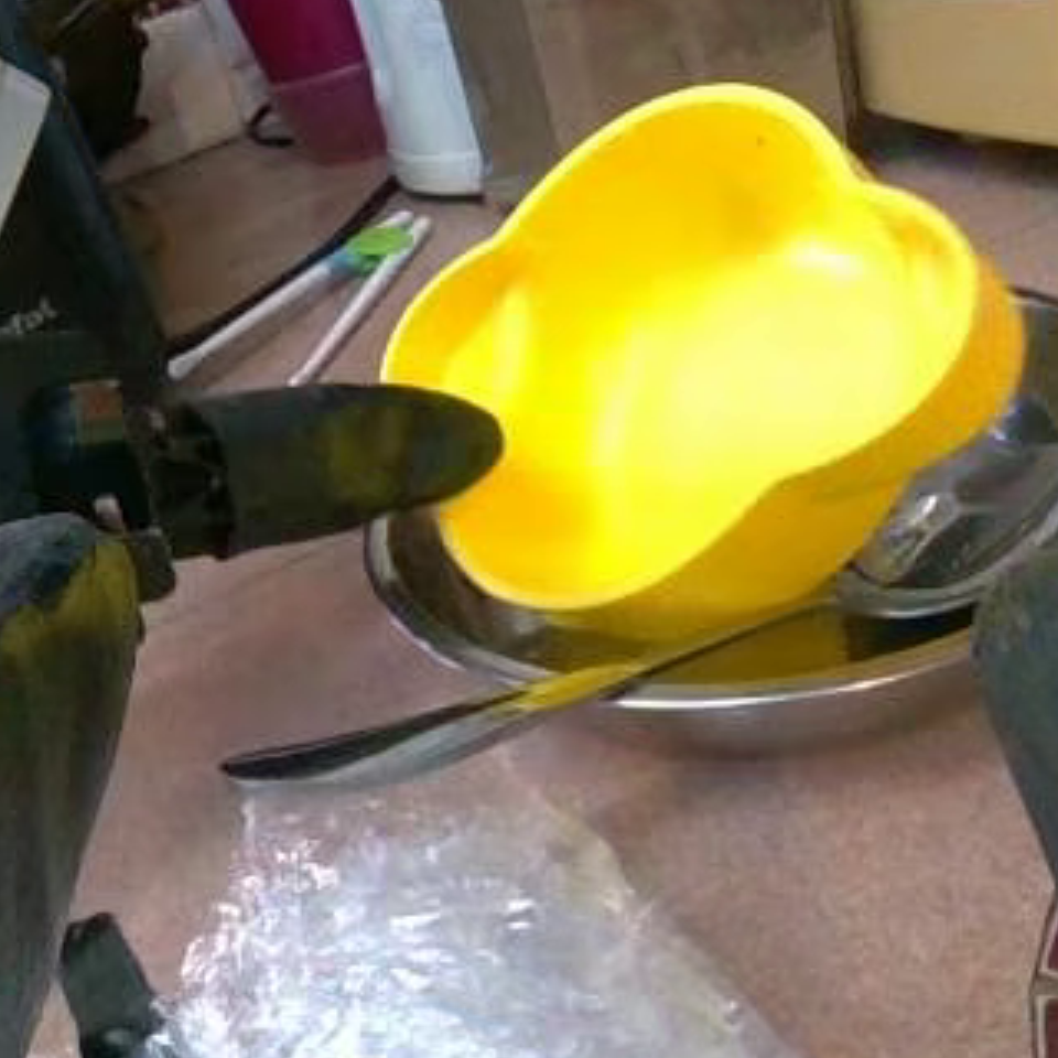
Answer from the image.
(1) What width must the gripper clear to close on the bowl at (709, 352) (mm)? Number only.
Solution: 102
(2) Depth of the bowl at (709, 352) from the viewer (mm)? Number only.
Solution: 272
